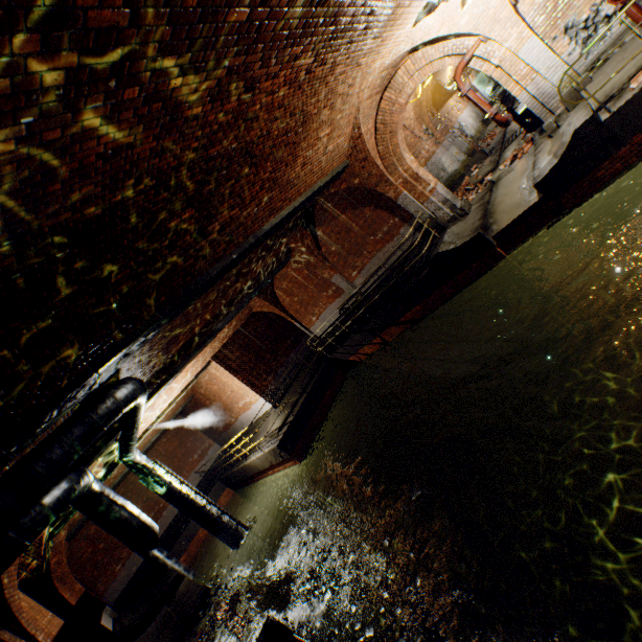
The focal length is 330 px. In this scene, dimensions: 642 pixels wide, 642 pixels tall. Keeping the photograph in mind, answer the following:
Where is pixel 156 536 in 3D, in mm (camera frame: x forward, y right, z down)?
(8108, -3974, 5199)

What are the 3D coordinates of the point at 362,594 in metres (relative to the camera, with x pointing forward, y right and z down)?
(11.55, 1.40, 9.28)

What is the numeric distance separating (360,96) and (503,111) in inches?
204

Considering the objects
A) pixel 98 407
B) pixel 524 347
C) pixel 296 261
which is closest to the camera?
pixel 98 407

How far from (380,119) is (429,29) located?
2811 millimetres

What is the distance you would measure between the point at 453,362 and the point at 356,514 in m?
7.26

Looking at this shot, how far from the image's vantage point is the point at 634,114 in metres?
6.88

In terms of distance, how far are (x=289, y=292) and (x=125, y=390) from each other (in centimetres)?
1212

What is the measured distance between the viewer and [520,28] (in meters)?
8.19

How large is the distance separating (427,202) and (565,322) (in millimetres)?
5864

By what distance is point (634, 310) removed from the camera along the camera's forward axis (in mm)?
9096

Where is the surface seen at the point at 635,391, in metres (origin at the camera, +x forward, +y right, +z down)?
(8.31, 7.68, 1.72)

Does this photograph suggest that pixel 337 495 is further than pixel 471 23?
Yes

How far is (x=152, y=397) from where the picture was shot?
9.45 meters

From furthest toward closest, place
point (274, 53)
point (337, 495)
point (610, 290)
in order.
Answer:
point (337, 495)
point (610, 290)
point (274, 53)

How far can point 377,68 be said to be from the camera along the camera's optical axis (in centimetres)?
821

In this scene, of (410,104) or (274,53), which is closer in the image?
(274,53)

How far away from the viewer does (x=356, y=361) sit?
15.8 metres

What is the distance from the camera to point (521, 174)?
1032 centimetres

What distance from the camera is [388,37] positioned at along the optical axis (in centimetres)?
678

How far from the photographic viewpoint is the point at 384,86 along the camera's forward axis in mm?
10180

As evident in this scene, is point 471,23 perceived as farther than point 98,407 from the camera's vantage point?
Yes

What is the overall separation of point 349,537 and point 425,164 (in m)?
16.9
